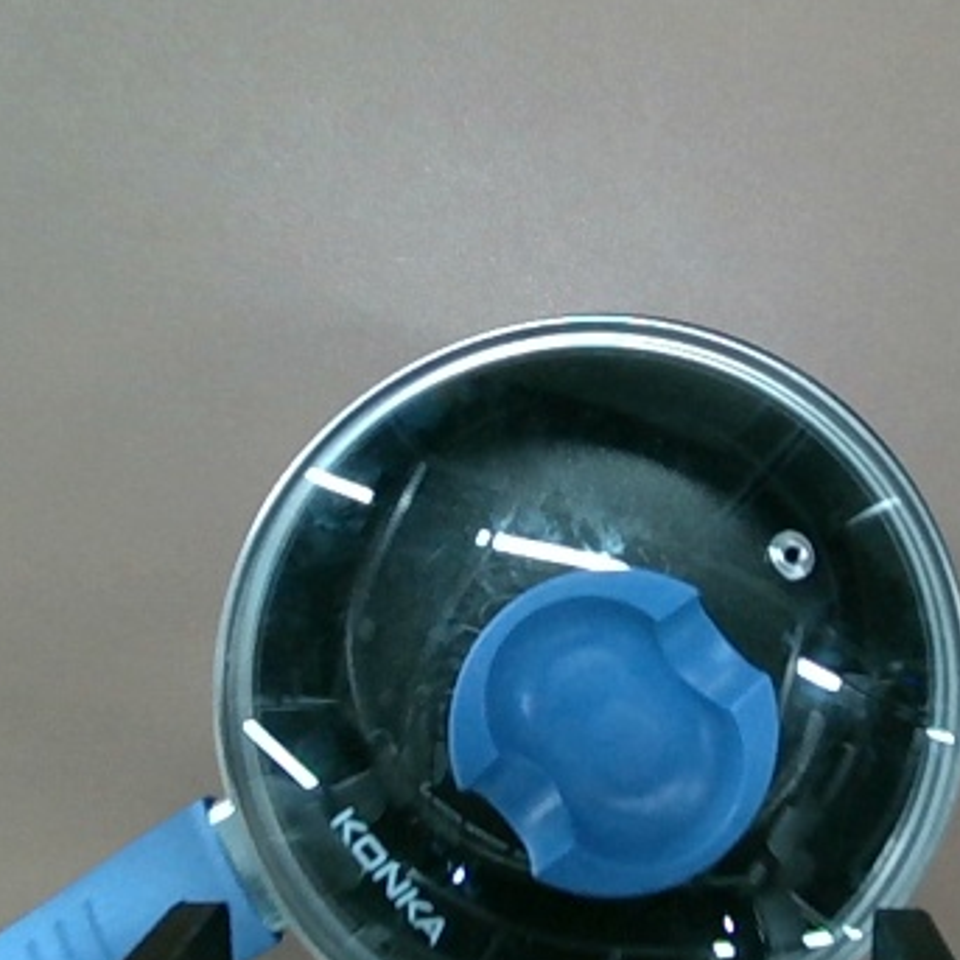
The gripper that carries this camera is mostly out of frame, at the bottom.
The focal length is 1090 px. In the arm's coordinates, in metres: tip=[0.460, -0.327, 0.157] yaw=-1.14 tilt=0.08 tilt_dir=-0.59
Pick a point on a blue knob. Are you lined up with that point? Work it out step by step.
Blue knob: at (611, 731)
Spot straight below the gripper: (555, 852)
Offset right in the image ≈ 0.011 m
Offset up in the image ≈ 0.020 m
Image right, in the arm's axes = (cos(yaw), sin(yaw)) = (cos(-1.14), sin(-1.14)) = (0.418, -0.909)
Image up, in the arm's axes = (-sin(yaw), cos(yaw)) = (0.909, 0.418)
Move = offset right × image right + offset up × image up = 0.011 × (0.418, -0.909) + 0.020 × (0.909, 0.418) = (0.023, -0.002) m
Target = tip + move = (0.460, -0.327) + (0.023, -0.002) = (0.483, -0.329) m
Distance to move = √(0.023² + (-0.002)²) = 0.023 m
Lined up (within 0.02 m)? 0.023 ≥ 0.02, so no
